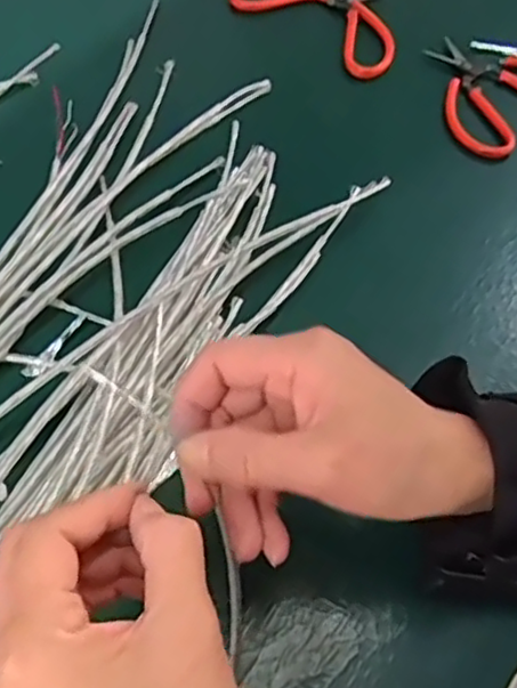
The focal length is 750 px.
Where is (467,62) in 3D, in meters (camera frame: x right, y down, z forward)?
(0.150, -0.202, 0.531)

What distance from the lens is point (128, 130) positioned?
489 millimetres

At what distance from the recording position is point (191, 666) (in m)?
0.240

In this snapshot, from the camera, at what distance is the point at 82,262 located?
0.427 m

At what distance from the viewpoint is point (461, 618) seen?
343 mm

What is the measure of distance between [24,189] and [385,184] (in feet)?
0.731

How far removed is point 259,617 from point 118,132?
0.314 m

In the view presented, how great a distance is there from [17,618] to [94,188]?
0.304 meters

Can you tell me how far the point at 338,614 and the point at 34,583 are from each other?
16.3 centimetres

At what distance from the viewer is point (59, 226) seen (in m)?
0.443

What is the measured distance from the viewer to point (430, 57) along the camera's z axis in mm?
536

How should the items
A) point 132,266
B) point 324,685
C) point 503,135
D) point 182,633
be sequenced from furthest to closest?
point 503,135 → point 132,266 → point 324,685 → point 182,633

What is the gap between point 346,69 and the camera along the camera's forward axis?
1.749ft

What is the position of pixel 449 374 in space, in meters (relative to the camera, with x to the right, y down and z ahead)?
(0.085, 0.014, 0.331)

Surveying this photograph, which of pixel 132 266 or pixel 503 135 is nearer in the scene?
pixel 132 266

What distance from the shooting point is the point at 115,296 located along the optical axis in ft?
1.372

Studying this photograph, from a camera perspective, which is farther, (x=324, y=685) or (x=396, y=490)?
(x=324, y=685)

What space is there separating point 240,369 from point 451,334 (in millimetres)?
196

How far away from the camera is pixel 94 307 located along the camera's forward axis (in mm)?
422

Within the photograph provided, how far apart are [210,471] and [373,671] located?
0.137 meters

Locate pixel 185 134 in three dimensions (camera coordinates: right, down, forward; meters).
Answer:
(-0.046, -0.136, 0.486)

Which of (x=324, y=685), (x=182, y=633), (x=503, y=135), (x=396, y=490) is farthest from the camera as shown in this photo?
(x=503, y=135)
